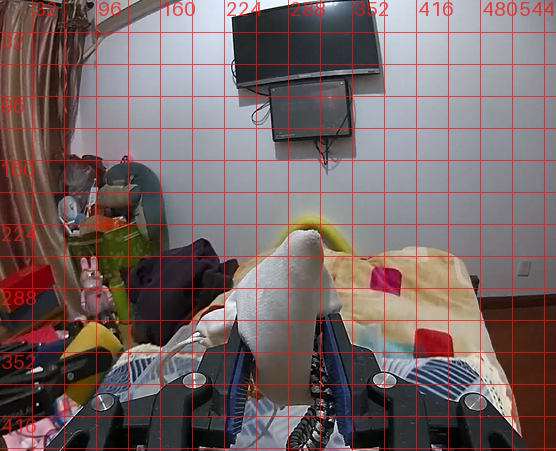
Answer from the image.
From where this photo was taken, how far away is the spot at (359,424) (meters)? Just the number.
0.06
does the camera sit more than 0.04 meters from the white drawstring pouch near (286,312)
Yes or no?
yes
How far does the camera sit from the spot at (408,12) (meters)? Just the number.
1.20
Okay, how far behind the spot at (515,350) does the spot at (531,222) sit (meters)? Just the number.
0.20
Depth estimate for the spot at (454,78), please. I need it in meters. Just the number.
1.23
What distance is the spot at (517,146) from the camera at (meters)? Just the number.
1.21
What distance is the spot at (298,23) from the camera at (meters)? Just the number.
1.31
